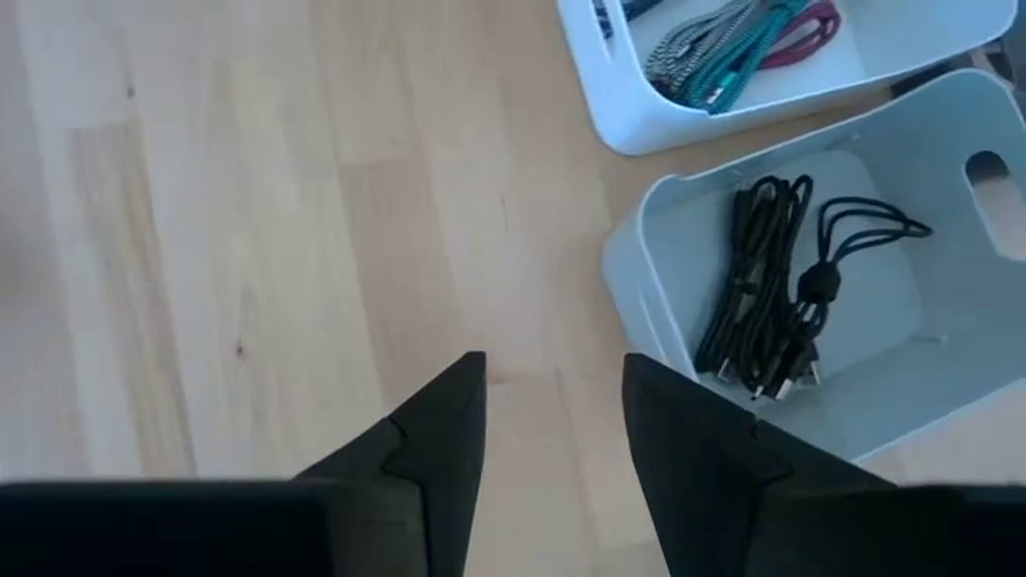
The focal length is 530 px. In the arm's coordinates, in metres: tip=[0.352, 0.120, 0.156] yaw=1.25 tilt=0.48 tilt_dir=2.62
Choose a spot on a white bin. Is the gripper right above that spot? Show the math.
White bin: at (900, 34)
Where the gripper would land: (496, 358)
Gap right in the picture ≈ 0.230 m
Gap up in the picture ≈ 0.184 m
Picture right, in the arm's axes = (cos(yaw), sin(yaw)) = (cos(1.25), sin(1.25)) = (0.315, 0.949)
Picture up, in the arm's axes = (-sin(yaw), cos(yaw)) = (-0.949, 0.315)
Move = gap right × picture right + gap up × picture up = 0.230 × (0.315, 0.949) + 0.184 × (-0.949, 0.315) = (-0.102, 0.276) m
Target = tip + move = (0.352, 0.120) + (-0.102, 0.276) = (0.250, 0.396) m
Distance to move = √((-0.102)² + 0.276²) = 0.294 m
Lined up (within 0.02 m)? 0.294 ≥ 0.02, so no
